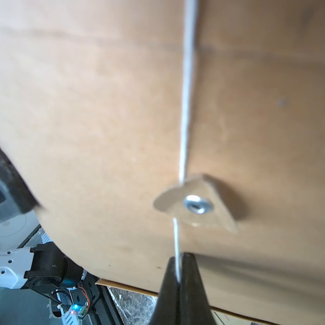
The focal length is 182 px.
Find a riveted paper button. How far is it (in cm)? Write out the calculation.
Location: (197, 203)
Edges: (170, 187), (234, 218)
Size in the image = √((234 − 170)² + (218 − 187)²) = 71 px
Physical size ≈ 2.3 cm
Depth = focal length × physical size ÷ size in the image = 182 × 2.3 ÷ 71 = 5.9 cm
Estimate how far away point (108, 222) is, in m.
0.09
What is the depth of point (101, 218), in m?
0.09
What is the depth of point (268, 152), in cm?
4.2
